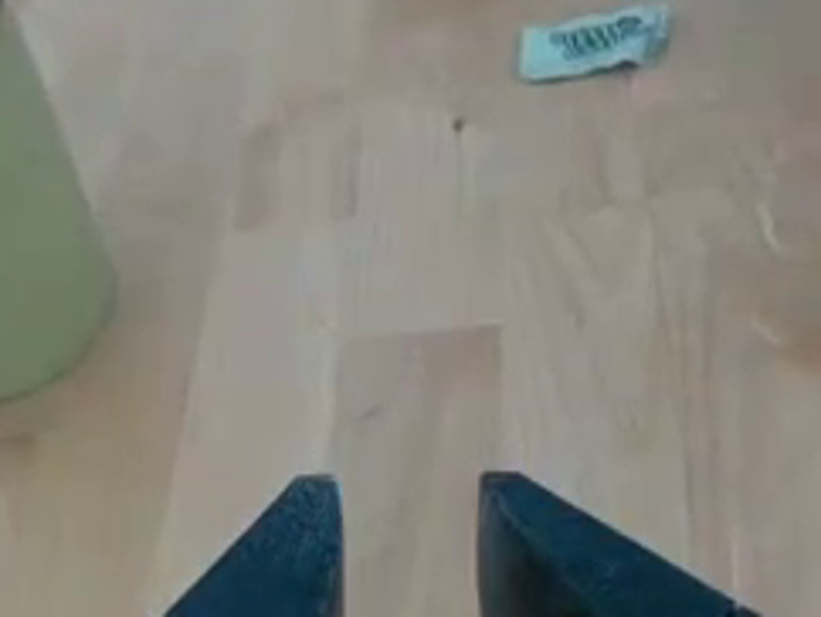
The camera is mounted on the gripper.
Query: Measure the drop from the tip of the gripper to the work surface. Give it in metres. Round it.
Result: 0.16
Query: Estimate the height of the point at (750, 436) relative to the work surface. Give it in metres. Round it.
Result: 0.00
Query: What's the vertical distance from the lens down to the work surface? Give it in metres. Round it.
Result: 0.25
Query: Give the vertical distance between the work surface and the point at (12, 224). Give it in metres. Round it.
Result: 0.06
